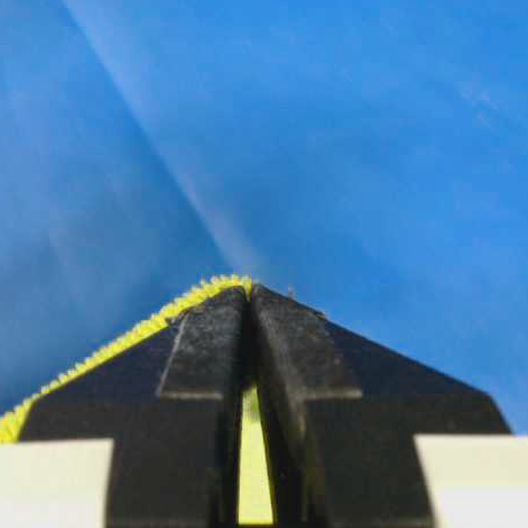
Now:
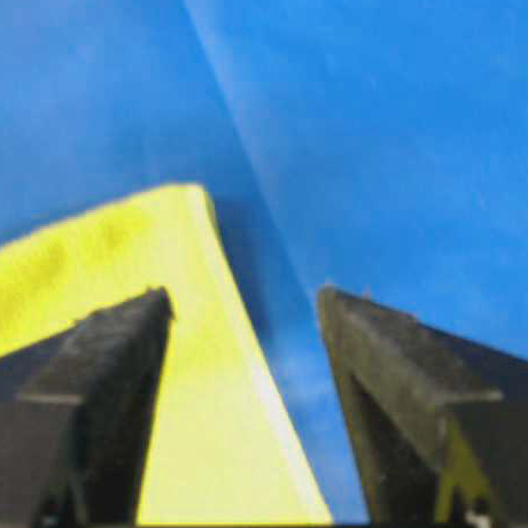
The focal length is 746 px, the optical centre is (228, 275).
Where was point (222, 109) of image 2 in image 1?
[83, 42]
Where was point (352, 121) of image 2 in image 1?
[213, 28]
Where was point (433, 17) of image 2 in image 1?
out of view
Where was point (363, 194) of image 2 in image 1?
[234, 97]
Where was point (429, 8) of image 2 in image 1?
out of view
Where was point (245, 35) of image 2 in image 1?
out of view
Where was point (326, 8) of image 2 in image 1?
out of view
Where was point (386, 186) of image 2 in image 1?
[255, 85]
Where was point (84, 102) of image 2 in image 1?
out of view
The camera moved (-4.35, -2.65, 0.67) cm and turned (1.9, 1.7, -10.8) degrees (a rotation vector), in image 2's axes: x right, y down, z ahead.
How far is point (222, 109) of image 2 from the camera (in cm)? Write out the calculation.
Match in image 1: (83, 42)
Lens distortion: small
Without the rotation = (83, 42) rotated by (-1.9, -1.7, 10.8) degrees = (105, 43)
Disparity in x = 105 - 222 = -117 px
Pixels from centre = 105 - 228 = -123 px
Depth = (focal length · move right - pixels from centre · move ahead) / disparity = (746 · (-4.35) - (-123) · 0.67) / (-117) = (-3245.1 - (-82.41)) / (-117) = -3162.69 / (-117) = 27.0 cm
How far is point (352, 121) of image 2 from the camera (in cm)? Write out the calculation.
Match in image 1: (213, 28)
Lens distortion: small
Without the rotation = (213, 28) rotated by (-1.9, -1.7, 10.8) degrees = (235, 54)
Disparity in x = 235 - 352 = -117 px
Pixels from centre = 235 - 228 = 7 px
Depth = (focal length · move right - pixels from centre · move ahead) / disparity = (746 · (-4.35) - 7 · 0.67) / (-117) = (-3245.1 - 4.69) / (-117) = -3249.79 / (-117) = 27.8 cm
